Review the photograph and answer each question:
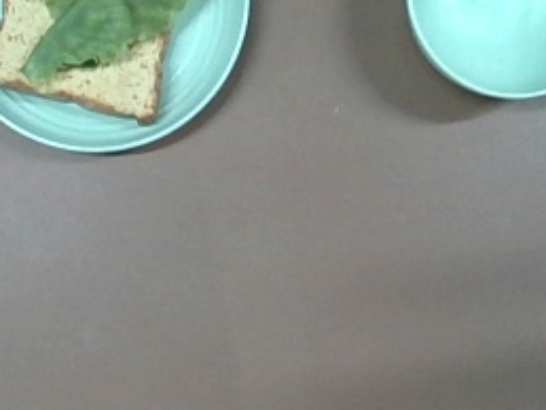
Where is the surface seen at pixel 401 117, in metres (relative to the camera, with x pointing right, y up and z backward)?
(0.085, 0.057, -0.567)

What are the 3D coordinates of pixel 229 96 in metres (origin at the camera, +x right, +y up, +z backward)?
(-0.030, 0.071, -0.560)

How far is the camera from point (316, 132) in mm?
563

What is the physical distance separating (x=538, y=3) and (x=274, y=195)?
0.210 metres

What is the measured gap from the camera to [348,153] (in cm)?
56.4

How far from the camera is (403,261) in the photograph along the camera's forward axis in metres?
0.563

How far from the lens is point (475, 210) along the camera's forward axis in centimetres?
56.8

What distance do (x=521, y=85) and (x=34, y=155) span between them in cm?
32.0

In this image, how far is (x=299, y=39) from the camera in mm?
565

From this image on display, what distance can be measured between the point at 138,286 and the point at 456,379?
8.92 inches

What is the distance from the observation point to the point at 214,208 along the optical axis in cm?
55.6

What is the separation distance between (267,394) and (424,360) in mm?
110

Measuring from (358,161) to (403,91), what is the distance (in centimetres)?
5.5

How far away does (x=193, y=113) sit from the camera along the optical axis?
0.537 m

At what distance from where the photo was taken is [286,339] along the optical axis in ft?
1.821

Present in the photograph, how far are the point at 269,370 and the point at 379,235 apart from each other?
11.8 centimetres

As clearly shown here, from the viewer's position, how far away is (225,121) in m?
0.559

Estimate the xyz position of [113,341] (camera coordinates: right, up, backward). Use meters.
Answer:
(-0.109, -0.093, -0.547)
